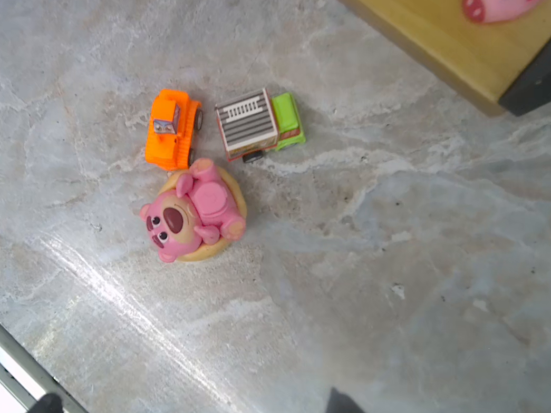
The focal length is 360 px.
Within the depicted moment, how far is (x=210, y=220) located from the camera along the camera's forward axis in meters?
0.20

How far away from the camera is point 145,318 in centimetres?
22.0

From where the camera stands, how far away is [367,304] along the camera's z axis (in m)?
0.23

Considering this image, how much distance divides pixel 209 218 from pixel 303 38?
0.13 m

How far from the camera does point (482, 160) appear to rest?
236mm

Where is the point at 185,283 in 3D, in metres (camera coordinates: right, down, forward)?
(-0.060, 0.047, 0.223)

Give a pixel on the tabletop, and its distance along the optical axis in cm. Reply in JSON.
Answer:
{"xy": [483, 278], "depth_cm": 23.2}

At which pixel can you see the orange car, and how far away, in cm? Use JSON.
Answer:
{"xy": [173, 130], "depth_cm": 20.0}

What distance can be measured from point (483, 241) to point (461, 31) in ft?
0.36

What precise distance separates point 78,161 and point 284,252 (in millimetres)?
152

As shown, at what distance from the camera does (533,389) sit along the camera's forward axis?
22.9 centimetres

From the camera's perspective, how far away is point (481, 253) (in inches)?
9.15

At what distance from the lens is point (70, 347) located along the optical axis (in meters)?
0.22

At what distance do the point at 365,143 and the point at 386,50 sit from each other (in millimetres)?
54

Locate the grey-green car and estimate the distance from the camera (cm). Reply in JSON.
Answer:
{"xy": [257, 125], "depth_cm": 19.4}

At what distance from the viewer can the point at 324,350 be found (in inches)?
8.84

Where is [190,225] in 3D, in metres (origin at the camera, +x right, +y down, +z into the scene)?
(-0.048, 0.010, 0.190)
